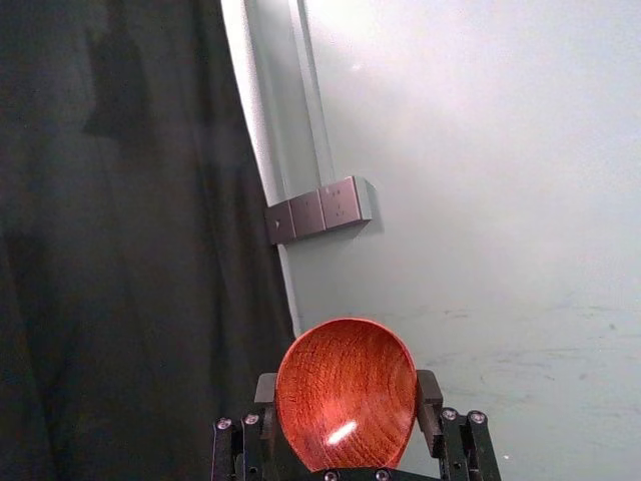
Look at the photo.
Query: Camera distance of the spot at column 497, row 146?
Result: approx. 24.0 inches
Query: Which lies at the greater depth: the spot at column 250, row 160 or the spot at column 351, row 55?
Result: the spot at column 250, row 160
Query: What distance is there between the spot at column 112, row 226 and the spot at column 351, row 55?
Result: approx. 22.4 inches
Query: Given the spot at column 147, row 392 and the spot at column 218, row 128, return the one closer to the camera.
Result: the spot at column 147, row 392
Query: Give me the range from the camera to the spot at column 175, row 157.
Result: approx. 33.3 inches
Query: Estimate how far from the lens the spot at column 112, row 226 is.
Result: approx. 30.1 inches
